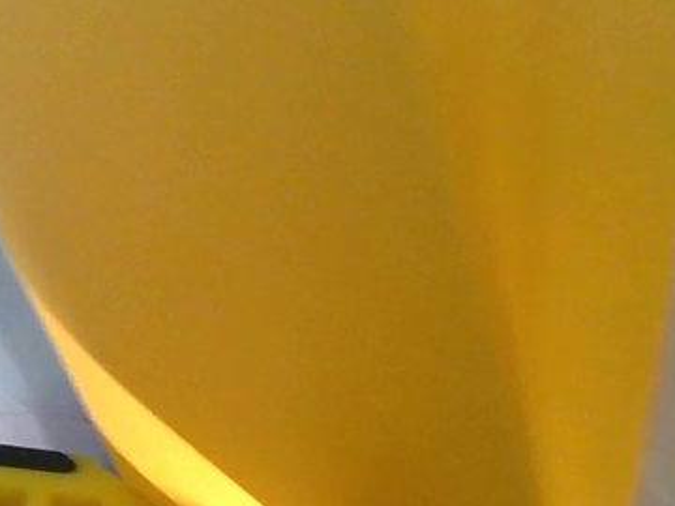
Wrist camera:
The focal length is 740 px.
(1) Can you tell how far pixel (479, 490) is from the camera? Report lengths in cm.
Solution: The camera is 9.0 cm from pixel (479, 490).
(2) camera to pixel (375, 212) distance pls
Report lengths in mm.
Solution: Its depth is about 93 mm.
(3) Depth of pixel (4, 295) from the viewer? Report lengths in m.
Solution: That's 0.179 m.
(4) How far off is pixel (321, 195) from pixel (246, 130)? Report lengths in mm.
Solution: Approximately 16 mm.
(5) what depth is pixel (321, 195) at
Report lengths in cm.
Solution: Depth: 9.8 cm.
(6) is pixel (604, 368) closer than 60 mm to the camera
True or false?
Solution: false
